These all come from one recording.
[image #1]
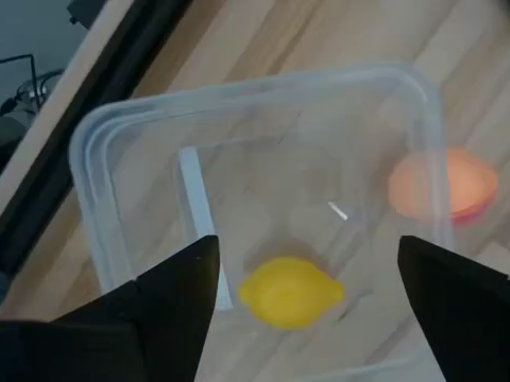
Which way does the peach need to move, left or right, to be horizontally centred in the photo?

left

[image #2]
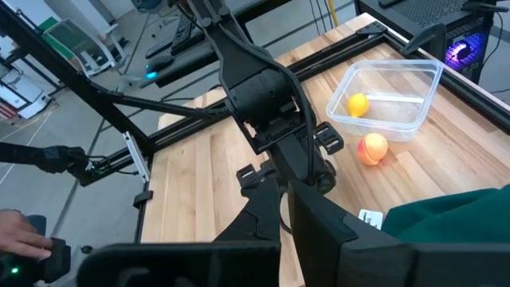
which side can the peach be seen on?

right

